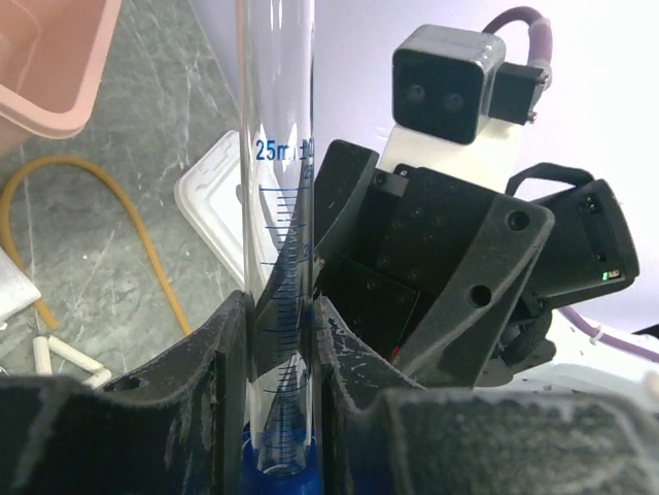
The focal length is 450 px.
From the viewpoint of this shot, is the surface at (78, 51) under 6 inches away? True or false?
false
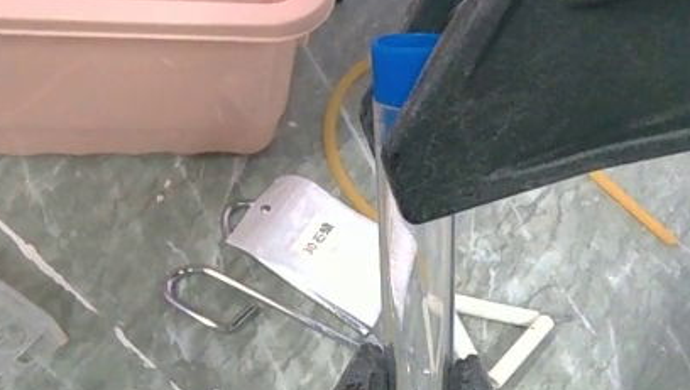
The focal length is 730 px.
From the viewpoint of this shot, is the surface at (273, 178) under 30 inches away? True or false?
true
